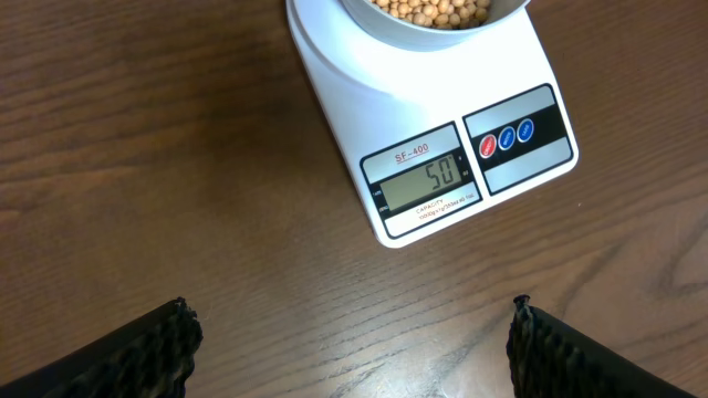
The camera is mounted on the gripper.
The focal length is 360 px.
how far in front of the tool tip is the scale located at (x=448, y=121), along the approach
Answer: I'd say 15.7 cm.
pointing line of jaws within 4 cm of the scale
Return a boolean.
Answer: false
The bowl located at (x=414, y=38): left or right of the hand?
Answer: Right for the bowl.
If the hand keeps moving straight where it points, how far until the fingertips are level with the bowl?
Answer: 11.9 cm more.
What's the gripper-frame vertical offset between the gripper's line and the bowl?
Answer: That's 6.6 cm up, gripper frame.
